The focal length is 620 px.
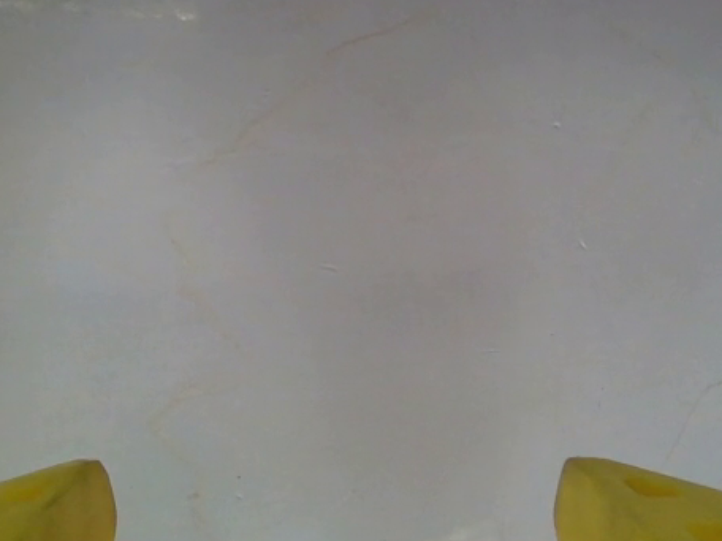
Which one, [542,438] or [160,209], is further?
[542,438]

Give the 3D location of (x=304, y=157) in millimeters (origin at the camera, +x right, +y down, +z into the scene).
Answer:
(-14, -27, 150)

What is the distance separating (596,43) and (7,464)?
0.19 meters

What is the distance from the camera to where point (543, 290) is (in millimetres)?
176

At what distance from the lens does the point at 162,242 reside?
133 millimetres

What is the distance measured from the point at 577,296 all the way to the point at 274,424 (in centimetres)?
9.5

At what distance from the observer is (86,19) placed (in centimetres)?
13.1

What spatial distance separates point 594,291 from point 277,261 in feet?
0.31

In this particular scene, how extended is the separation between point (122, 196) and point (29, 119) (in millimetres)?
24

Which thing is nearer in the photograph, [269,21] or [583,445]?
[269,21]

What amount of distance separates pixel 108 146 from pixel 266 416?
69mm

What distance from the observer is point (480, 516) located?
161 mm

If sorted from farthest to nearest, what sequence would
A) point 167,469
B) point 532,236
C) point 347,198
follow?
point 532,236 > point 347,198 > point 167,469

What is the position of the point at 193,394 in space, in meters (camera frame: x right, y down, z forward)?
(-0.036, 0.027, 0.133)

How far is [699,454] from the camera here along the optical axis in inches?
7.69

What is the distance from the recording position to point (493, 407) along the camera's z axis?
0.17 m

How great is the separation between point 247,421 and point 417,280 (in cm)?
5.5

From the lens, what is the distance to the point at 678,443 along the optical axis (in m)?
0.19

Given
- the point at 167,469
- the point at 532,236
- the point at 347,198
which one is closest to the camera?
the point at 167,469

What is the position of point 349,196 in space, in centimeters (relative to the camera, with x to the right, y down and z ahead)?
(-0.3, -1.8, 15.4)

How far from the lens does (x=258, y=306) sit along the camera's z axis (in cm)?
14.1

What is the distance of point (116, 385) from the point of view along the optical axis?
127 millimetres

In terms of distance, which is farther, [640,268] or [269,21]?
[640,268]
